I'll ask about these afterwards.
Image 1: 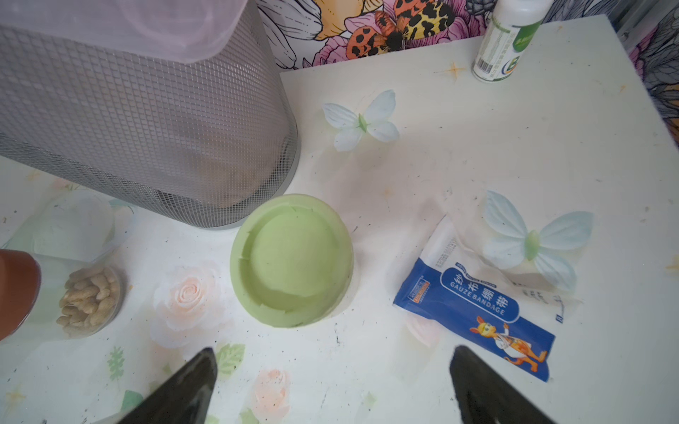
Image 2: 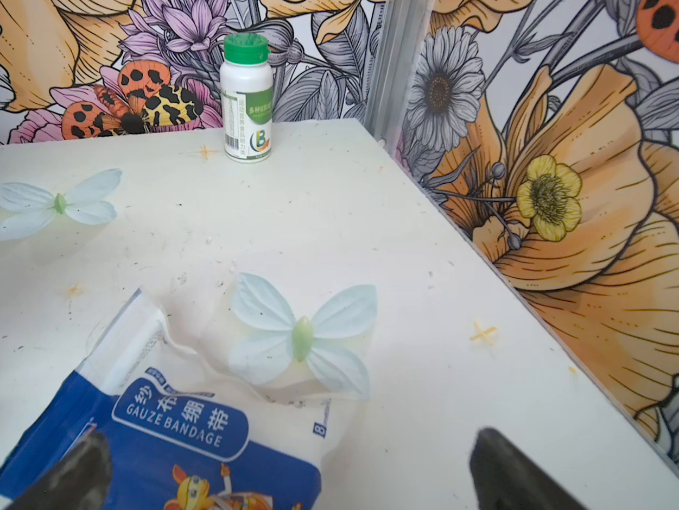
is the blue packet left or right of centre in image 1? Right
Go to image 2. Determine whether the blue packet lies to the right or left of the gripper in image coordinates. Left
